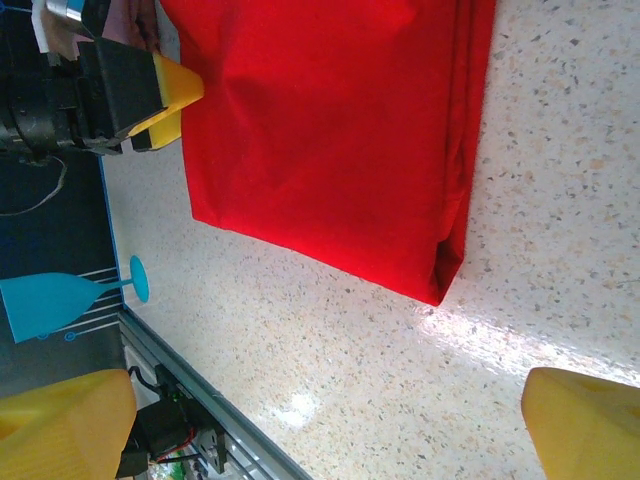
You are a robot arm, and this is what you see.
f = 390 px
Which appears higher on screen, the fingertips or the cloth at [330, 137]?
The cloth at [330, 137].
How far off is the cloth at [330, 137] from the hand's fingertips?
Approximately 149 millimeters.
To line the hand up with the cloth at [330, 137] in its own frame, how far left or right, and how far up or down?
Right: 3 millimeters; up: 30 millimeters.
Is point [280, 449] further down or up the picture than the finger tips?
Down.
